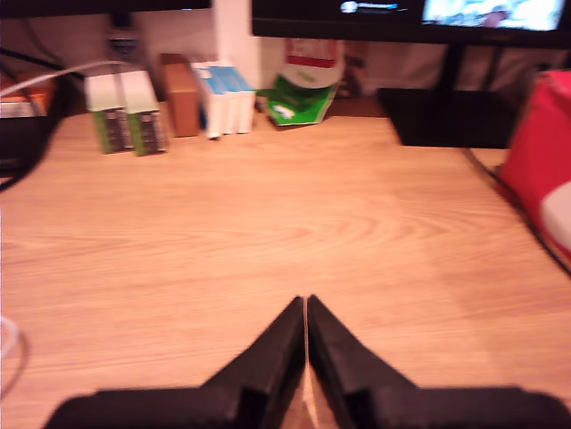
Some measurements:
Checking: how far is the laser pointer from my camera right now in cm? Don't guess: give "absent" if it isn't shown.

absent

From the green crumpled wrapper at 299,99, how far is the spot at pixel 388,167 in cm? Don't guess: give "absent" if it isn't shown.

17.1 cm

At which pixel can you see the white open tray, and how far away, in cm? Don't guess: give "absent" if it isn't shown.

absent

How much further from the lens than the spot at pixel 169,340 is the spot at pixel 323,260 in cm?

6.4 cm

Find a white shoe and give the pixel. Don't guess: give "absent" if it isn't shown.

absent

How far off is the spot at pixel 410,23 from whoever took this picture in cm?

44.8 cm

